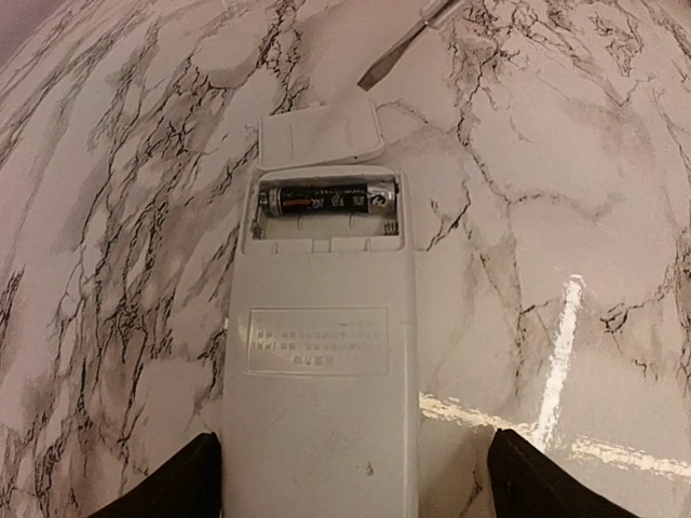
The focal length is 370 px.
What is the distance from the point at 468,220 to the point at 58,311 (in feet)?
0.567

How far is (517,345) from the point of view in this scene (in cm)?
10.6

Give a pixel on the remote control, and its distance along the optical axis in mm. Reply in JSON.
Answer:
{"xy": [319, 356], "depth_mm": 92}

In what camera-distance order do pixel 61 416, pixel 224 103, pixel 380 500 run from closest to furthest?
pixel 380 500 → pixel 61 416 → pixel 224 103

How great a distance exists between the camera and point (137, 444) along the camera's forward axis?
0.338 feet

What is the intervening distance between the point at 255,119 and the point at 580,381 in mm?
163

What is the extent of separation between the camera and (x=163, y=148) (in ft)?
0.486

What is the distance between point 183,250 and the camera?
12.7 cm

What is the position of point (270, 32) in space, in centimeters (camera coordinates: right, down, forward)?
(-4.6, -13.1, 17.3)

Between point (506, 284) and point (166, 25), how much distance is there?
0.265 meters

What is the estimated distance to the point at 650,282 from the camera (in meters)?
0.107

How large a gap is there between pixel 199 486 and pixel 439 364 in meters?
0.078

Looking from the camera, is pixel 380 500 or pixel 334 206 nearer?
pixel 380 500

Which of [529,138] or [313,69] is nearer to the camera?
[529,138]

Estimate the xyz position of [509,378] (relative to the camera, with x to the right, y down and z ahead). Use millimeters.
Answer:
(49, 35, 102)

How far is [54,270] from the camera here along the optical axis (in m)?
0.131

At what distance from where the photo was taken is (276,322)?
9.6 centimetres

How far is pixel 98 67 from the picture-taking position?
18.8 cm
